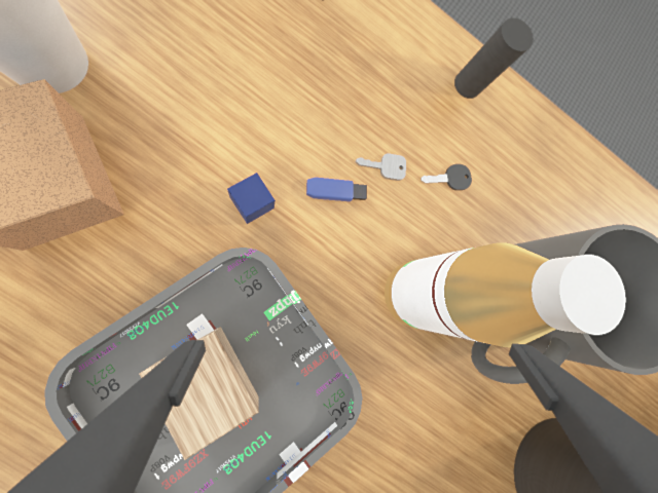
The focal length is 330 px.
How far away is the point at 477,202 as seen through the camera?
29.2 centimetres

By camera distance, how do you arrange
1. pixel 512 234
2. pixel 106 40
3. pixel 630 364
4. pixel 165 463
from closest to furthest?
pixel 630 364, pixel 165 463, pixel 106 40, pixel 512 234

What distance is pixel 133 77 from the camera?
247 mm

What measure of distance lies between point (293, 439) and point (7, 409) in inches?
7.07

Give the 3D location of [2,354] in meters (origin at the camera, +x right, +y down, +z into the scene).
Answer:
(-0.205, 0.068, 0.207)

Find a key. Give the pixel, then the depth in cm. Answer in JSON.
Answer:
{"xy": [388, 166], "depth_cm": 27.5}

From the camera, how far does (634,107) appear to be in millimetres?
1360

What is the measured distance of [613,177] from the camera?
32.8 centimetres

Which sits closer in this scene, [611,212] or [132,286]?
[132,286]

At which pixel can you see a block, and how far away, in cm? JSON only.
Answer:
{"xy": [212, 397], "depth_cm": 19.5}

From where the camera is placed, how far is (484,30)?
125.9 cm

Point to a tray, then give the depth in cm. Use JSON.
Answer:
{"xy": [263, 349], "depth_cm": 23.6}

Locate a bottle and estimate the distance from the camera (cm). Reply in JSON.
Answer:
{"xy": [506, 295], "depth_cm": 14.5}

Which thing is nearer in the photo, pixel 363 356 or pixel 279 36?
pixel 363 356

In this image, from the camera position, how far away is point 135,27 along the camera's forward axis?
253 mm

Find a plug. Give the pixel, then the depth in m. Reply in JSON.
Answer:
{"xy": [335, 189], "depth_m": 0.259}

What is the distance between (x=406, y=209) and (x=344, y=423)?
6.72 inches

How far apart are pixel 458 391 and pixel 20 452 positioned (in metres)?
0.30

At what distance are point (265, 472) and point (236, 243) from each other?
0.16 m

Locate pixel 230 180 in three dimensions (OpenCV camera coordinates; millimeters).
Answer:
(-75, -51, 251)

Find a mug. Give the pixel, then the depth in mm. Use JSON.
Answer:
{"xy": [635, 323], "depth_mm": 214}

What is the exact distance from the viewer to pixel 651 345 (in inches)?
7.78

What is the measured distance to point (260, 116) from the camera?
263mm
